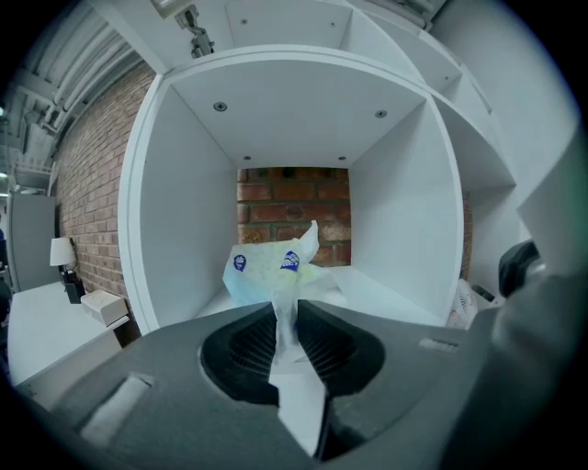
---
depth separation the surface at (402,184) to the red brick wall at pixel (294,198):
0.228 m
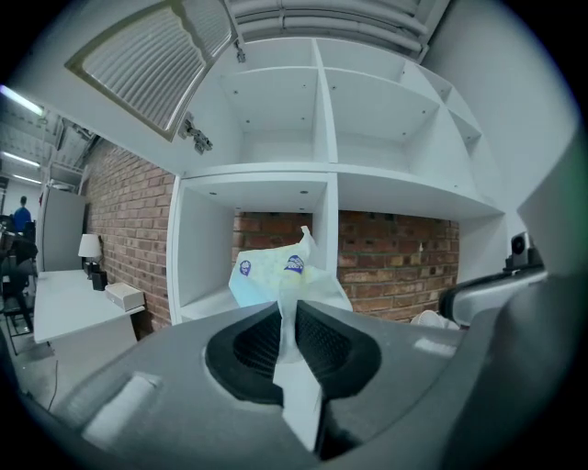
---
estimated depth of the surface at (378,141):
0.443 m
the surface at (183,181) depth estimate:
0.215 m
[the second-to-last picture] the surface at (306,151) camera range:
0.227 m
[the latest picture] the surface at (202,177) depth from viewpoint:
0.214 m
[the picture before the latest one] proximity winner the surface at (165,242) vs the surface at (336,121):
the surface at (165,242)
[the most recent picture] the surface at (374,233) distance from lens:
0.489 m
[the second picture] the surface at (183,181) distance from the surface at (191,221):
0.080 m
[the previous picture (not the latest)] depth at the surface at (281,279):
0.113 m
